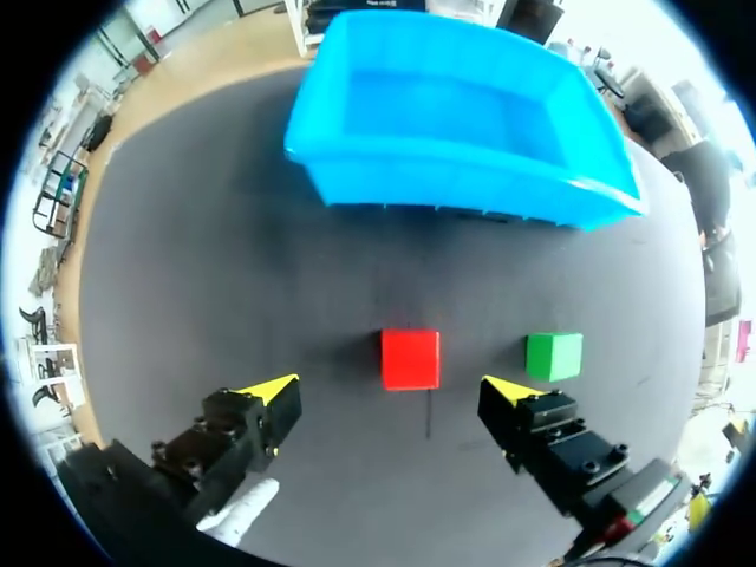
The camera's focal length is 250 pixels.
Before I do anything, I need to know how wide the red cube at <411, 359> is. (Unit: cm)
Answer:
3.0 cm.
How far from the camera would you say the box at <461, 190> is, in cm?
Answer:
12.6 cm.
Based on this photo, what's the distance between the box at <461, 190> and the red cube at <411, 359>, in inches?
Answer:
3.7 in.
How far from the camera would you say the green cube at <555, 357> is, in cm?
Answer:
12.4 cm.
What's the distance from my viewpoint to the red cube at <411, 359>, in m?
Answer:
0.119 m.
